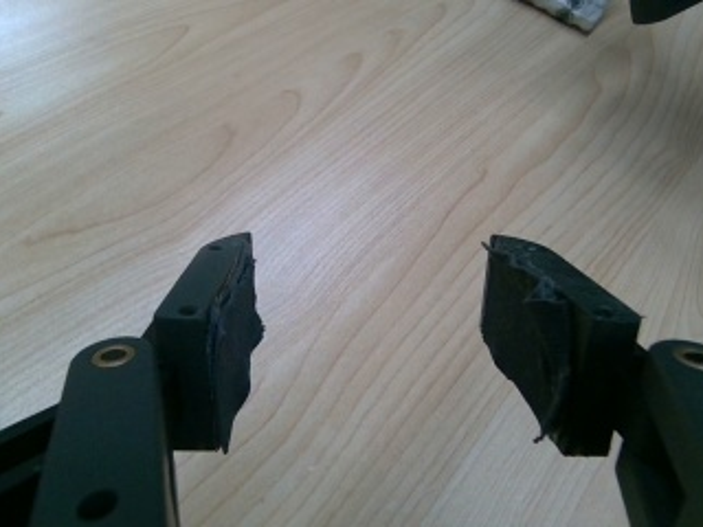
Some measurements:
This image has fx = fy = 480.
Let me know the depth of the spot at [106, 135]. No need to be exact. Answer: 8 inches.
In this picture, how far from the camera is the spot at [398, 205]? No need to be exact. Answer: 9 inches.
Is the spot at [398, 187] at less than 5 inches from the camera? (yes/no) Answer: No.
